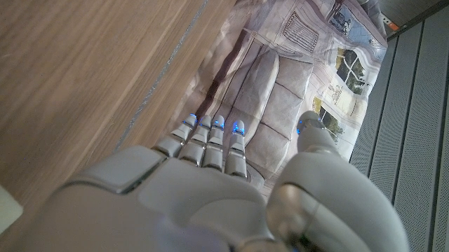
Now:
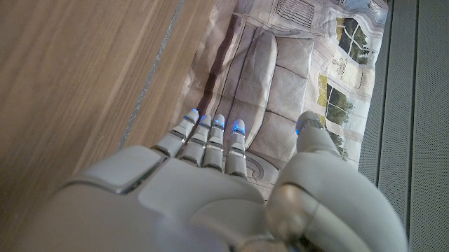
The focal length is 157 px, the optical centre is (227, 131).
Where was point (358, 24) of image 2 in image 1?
[357, 57]
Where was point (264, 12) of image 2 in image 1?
[272, 32]
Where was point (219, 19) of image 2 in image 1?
[230, 32]
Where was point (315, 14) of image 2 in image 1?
[318, 41]
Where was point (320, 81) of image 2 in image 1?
[314, 103]
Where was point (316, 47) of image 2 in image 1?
[314, 72]
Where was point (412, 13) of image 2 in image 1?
[414, 53]
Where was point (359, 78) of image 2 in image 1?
[352, 106]
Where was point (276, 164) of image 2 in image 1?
[263, 173]
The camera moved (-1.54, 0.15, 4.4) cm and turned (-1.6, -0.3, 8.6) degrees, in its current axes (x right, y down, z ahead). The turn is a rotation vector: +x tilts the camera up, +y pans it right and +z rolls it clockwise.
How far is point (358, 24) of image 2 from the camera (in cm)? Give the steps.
In image 1: (357, 57)
Lens distortion: small, but non-square pixels can throw off triangulation
Estimated depth ≈ 79.5 cm
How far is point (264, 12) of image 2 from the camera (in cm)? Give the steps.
In image 1: (272, 32)
Lens distortion: small, but non-square pixels can throw off triangulation
Estimated depth ≈ 71.9 cm
